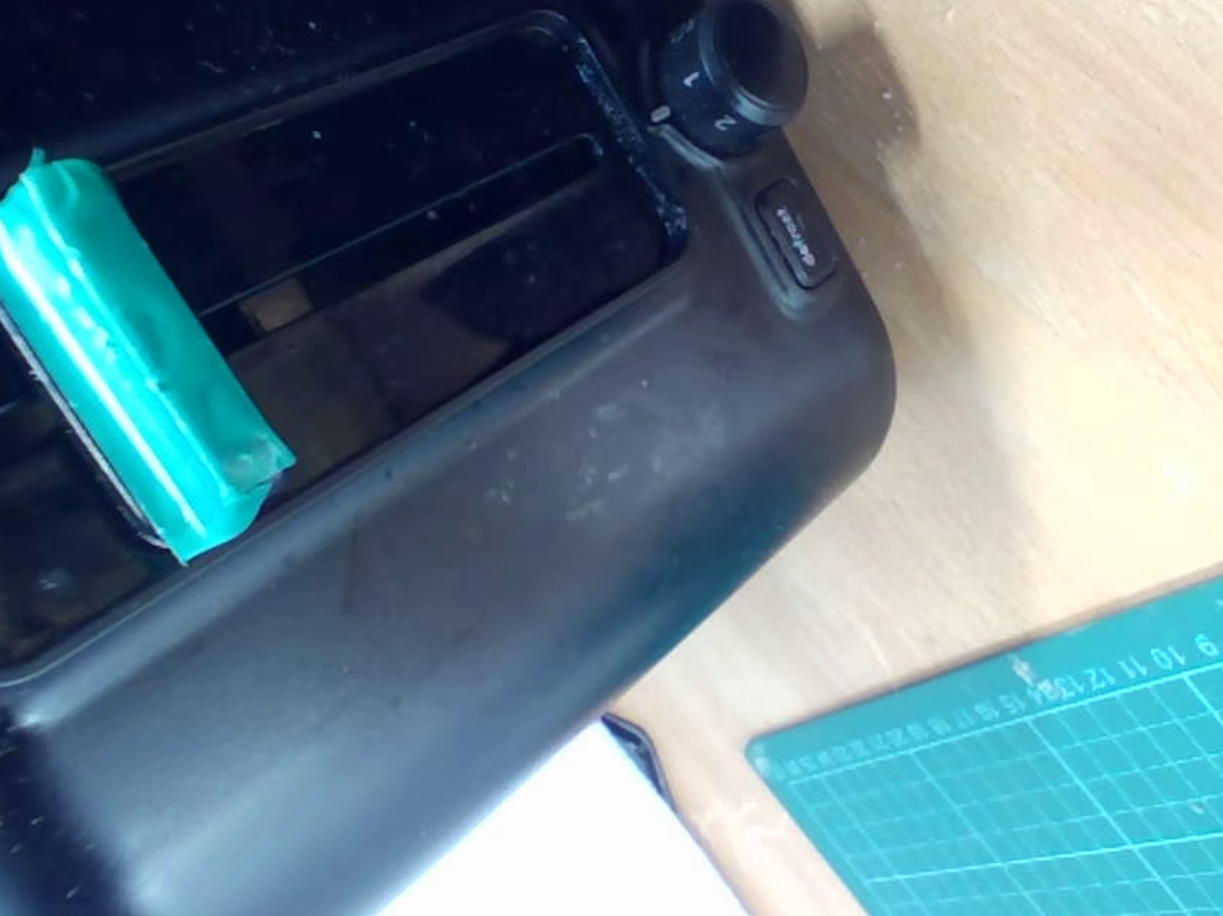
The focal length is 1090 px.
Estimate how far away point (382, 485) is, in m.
0.188
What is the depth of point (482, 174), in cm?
22.2
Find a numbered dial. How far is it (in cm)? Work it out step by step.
Location: (734, 71)
Endpoints: (688, 21), (774, 129)
Apparent size = sqrt((774 - 688)^2 + (129 - 21)^2) = 138 px
Actual size ≈ 3.0 cm
Depth = focal length * actual size / apparent size = 1090 * 3.0 / 138 = 23.7 cm
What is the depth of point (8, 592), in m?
0.157
